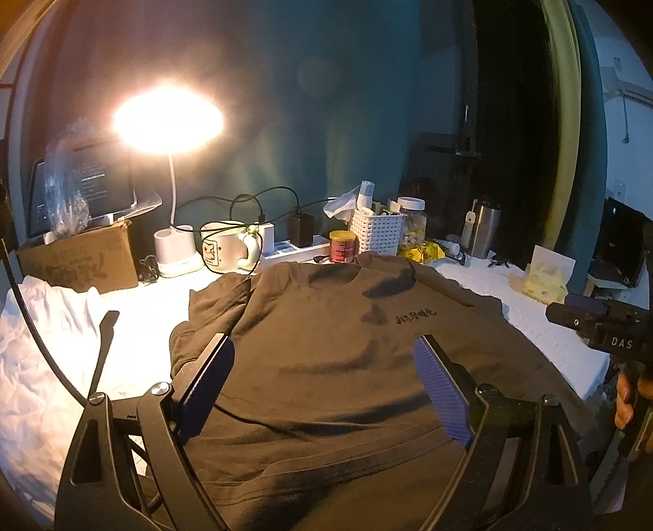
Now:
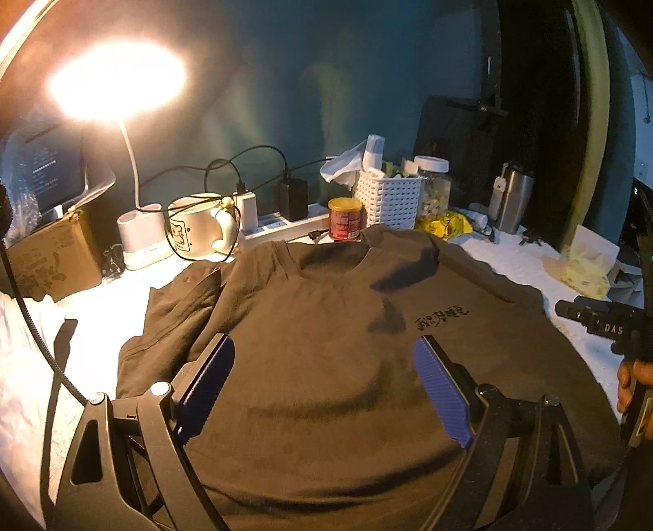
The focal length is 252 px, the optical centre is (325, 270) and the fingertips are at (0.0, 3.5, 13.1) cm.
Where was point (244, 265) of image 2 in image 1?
[267, 276]
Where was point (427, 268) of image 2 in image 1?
[406, 283]
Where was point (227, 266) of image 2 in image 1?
[254, 277]
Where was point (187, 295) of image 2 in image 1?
[227, 295]
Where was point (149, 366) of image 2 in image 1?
[198, 343]
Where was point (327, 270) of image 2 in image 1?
[329, 283]
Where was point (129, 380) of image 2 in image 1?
[183, 350]
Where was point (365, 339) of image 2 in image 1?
[359, 327]
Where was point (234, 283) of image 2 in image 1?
[261, 289]
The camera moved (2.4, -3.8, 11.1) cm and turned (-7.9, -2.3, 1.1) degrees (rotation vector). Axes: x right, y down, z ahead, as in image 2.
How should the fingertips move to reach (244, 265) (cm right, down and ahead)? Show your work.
Match in image 1: (267, 276)
Lens distortion: too large to triangulate
Estimated depth ~ 31.7 cm
Right of the camera ~ -10.6 cm
Down from the camera ~ -0.6 cm
Offset = (right, down, depth) - fingertips = (-10.6, -0.6, 31.7) - (0.0, 3.5, 13.1) = (-10.6, -4.1, 18.6) cm
If I closed now, would that point be between the fingertips? no
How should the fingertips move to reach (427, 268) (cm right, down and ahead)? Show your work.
Match in image 1: (406, 283)
Lens distortion: too large to triangulate
Estimated depth ~ 34.3 cm
Right of the camera ~ 14.8 cm
Down from the camera ~ -0.3 cm
Offset = (right, down, depth) - fingertips = (14.8, -0.3, 34.3) - (0.0, 3.5, 13.1) = (14.8, -3.8, 21.2) cm
If I closed now, would that point be between the fingertips? no
